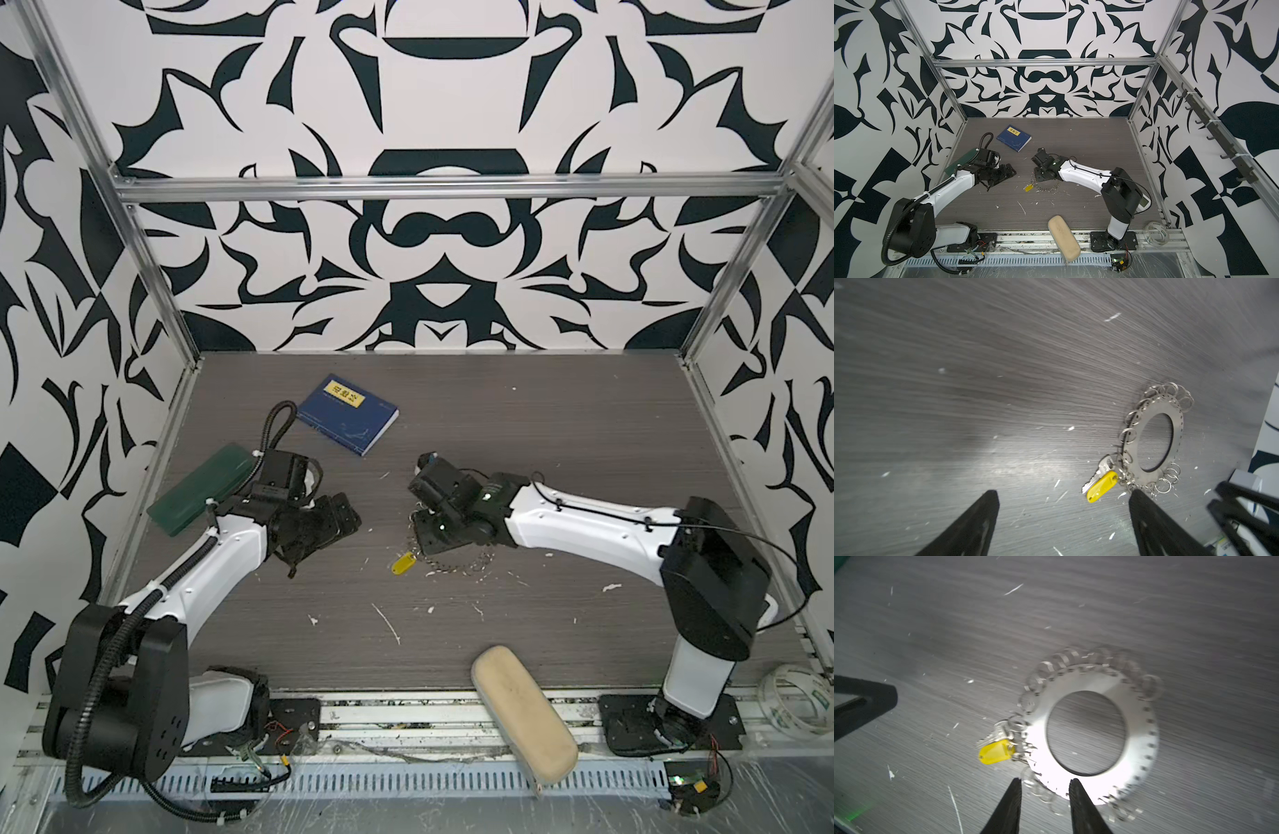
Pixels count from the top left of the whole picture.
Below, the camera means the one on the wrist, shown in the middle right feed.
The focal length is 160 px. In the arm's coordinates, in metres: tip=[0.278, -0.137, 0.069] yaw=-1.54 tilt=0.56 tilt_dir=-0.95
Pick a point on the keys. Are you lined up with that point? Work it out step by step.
Keys: at (1101, 486)
Where the gripper would land: (1031, 458)
Offset right in the picture ~ 0.085 m
Offset up in the picture ~ -0.052 m
Picture right, in the arm's axes = (cos(yaw), sin(yaw)) = (cos(-1.54), sin(-1.54)) = (0.031, -1.000)
Picture up, in the arm's axes = (-sin(yaw), cos(yaw)) = (1.000, 0.031)
Move = offset right * picture right + offset up * picture up = 0.085 * (0.031, -1.000) + (-0.052) * (1.000, 0.031) = (-0.049, -0.087) m
Goal = tip + move = (0.278, -0.137) + (-0.049, -0.087) = (0.229, -0.224) m
Distance to move = sqrt((-0.049)**2 + (-0.087)**2) = 0.100 m
Lined up (within 0.02 m)? 0.100 >= 0.02, so no
